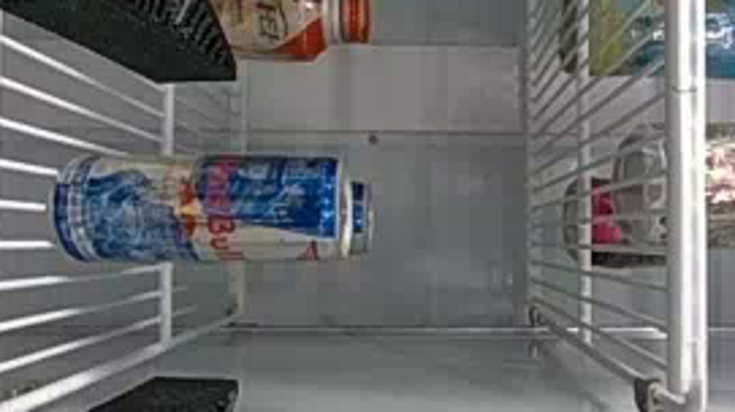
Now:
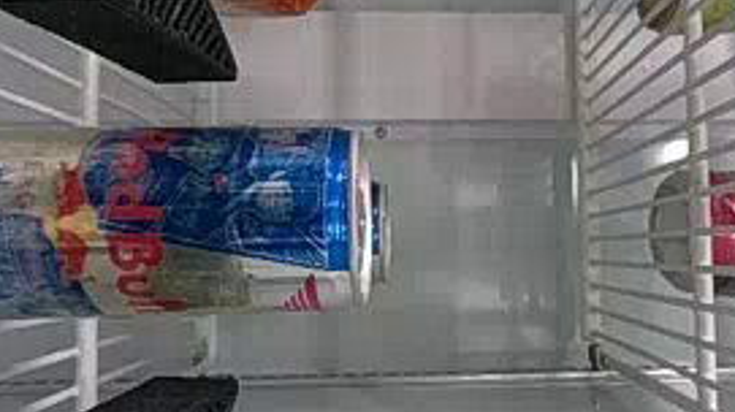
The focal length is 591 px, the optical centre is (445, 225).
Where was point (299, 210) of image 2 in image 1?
[308, 204]
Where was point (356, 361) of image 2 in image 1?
[353, 317]
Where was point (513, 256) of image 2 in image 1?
[476, 238]
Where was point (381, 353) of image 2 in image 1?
[371, 311]
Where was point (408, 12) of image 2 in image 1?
[396, 46]
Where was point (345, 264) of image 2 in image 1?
[334, 234]
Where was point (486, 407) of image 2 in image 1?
[444, 347]
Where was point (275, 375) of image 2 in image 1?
[290, 325]
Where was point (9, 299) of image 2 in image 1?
[152, 250]
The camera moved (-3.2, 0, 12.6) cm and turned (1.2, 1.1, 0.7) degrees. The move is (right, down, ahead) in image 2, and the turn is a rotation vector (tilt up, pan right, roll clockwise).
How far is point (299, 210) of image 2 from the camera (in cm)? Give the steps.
Same point in image 1: (308, 204)
Lens distortion: small
Corrected for the turn = (308, 204) rotated by (-1.2, -1.1, -0.7) degrees = (296, 218)
Shift in y = 218 - 210 = 8 px, too small to triangulate
Estimated depth ~ 14.9 cm
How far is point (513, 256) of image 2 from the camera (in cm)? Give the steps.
Same point in image 1: (476, 238)
Lens distortion: small
Corrected for the turn = (476, 238) rotated by (-1.2, -1.1, -0.7) degrees = (465, 250)
Shift in x = 465 - 513 = -48 px
Pixels from centre = 465 - 445 = 20 px
Depth = (focal length * move right - pixels from centre * move ahead) / shift = (591 * (-3.2) - 20 * 12.6) / (-48) = (-1891.2 - 252) / (-48) = -2143.2 / (-48) = 44.6 cm
